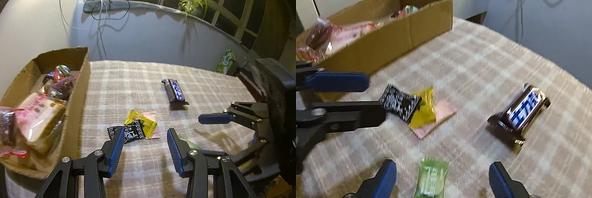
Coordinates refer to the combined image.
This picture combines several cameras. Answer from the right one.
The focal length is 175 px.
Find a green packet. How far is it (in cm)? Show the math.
Location: (431, 185)
Edge pixels: (416, 185), (444, 188)
Size in the image = sqrt((444 - 416)**2 + (188 - 185)**2) = 28 px
Actual size ~ 2.3 cm
Distance = focal length * actual size / size in the image = 175 * 2.3 / 28 = 14.4 cm
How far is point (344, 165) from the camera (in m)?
0.150
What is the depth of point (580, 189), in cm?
12.5
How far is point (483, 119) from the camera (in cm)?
17.9
